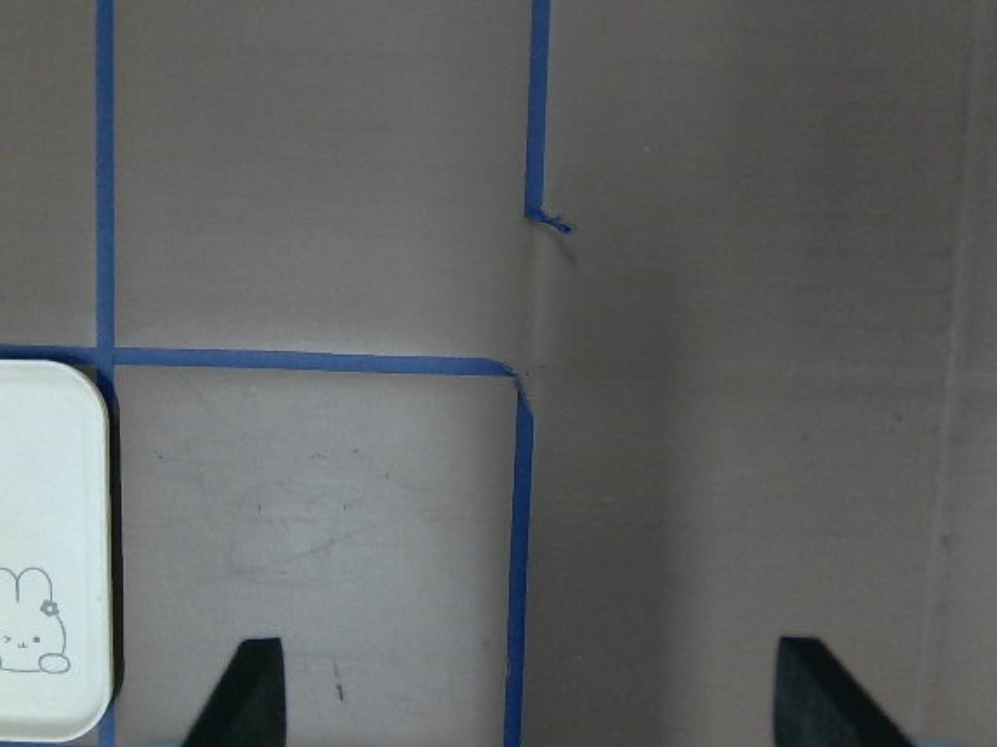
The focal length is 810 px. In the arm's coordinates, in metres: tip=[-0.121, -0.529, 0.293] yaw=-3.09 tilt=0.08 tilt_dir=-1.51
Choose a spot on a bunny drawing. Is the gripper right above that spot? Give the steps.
Bunny drawing: at (18, 622)
Going straight down, the gripper lands at: (502, 447)
Error right in the image ≈ -0.287 m
Error up in the image ≈ -0.099 m
Image right, in the arm's axes = (cos(yaw), sin(yaw)) = (cos(-3.09), sin(-3.09)) = (-0.999, -0.052)
Image up, in the arm's axes = (-sin(yaw), cos(yaw)) = (0.052, -0.999)
Move = error right · image right + error up · image up = -0.287 · (-0.999, -0.052) + (-0.099) · (0.052, -0.999) = (0.282, 0.114) m
New position = tip + move = (-0.121, -0.529) + (0.282, 0.114) = (0.161, -0.415) m
Distance to move = √(0.282² + 0.114²) = 0.304 m
Lined up (within 0.02 m)? 0.304 ≥ 0.02, so no
